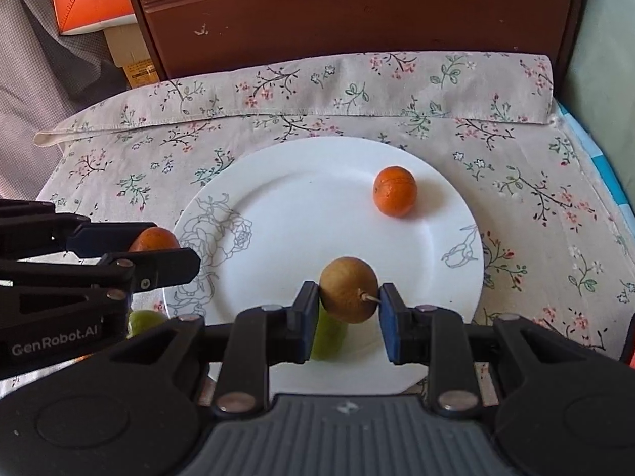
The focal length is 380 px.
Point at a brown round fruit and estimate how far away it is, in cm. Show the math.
Pixel: (347, 281)
Endpoints: (346, 322), (350, 257)
Apparent size = sqrt((350 - 346)^2 + (322 - 257)^2) = 65 px
Physical size: about 2.6 cm
Distance from the camera = focal length * physical size / apparent size = 380 * 2.6 / 65 = 15.2 cm
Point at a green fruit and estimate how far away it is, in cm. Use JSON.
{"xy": [330, 331], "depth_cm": 18.4}
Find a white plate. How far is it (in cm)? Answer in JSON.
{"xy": [291, 208], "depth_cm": 26.8}
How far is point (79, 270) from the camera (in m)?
0.12
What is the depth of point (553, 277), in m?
0.23
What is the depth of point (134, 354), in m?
0.07
